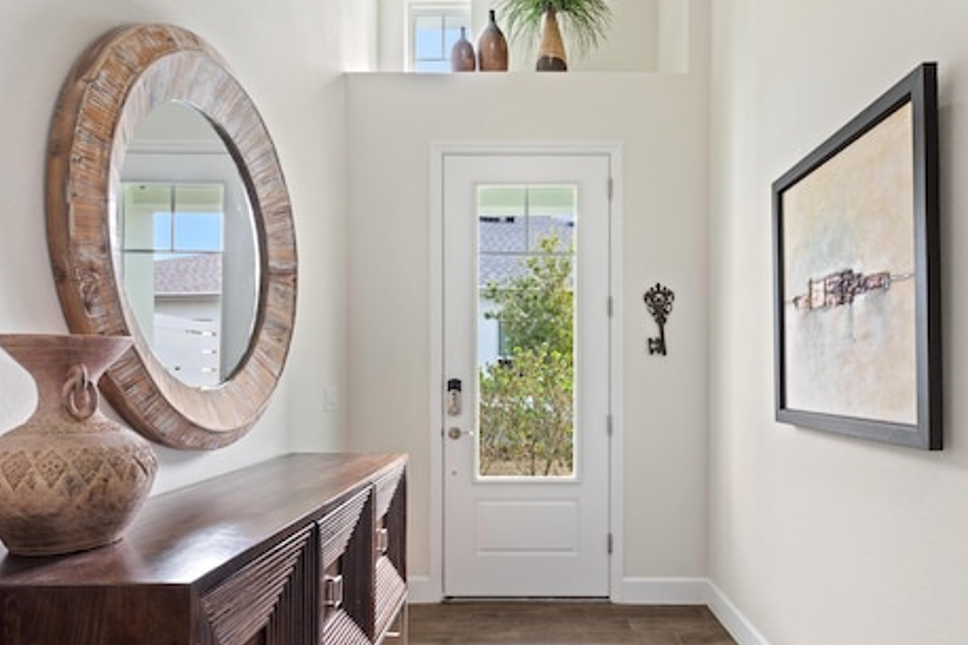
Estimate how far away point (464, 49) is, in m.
3.572
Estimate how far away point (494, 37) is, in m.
3.561
